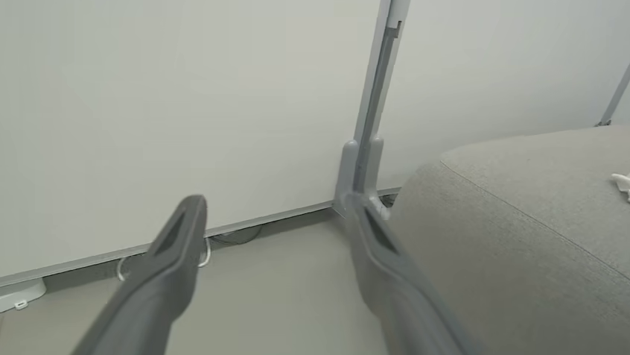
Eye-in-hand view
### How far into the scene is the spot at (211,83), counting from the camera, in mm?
620 millimetres

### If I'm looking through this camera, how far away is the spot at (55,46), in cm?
47.6 centimetres

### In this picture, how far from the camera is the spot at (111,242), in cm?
66.0 centimetres

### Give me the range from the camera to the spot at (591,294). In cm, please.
39.8 centimetres

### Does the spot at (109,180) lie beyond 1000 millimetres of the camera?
nope

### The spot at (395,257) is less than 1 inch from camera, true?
nope

